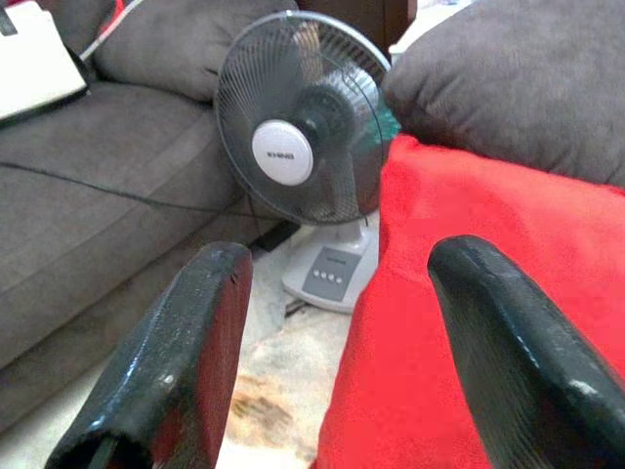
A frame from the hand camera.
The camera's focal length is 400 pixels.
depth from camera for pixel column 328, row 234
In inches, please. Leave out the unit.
37.1
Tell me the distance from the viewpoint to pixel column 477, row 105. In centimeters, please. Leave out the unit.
34.6
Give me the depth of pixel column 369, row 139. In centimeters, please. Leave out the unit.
58.0
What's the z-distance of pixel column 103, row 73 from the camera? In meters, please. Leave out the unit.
0.942
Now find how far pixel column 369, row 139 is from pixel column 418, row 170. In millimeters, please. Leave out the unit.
223
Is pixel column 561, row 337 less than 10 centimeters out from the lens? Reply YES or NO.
YES
